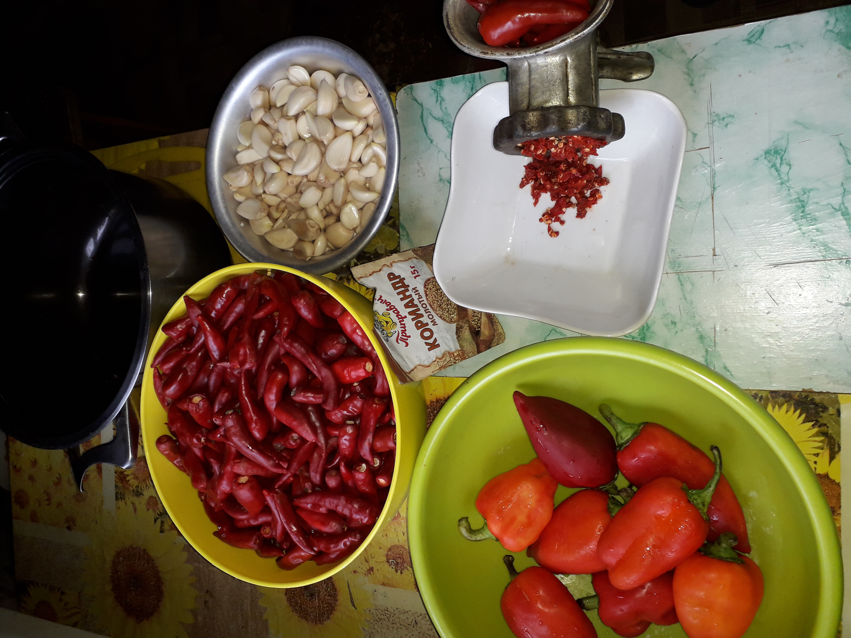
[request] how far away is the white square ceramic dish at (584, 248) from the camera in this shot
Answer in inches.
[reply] 15.7 in
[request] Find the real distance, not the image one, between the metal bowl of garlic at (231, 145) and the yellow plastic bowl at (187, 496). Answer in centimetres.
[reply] 24.5 cm
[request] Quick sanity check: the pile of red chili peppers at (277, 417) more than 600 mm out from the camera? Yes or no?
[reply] no
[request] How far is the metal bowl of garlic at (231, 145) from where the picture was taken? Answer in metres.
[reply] 0.418 m
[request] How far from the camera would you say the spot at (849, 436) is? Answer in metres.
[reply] 0.356 m
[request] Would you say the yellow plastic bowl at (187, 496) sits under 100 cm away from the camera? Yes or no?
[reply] yes
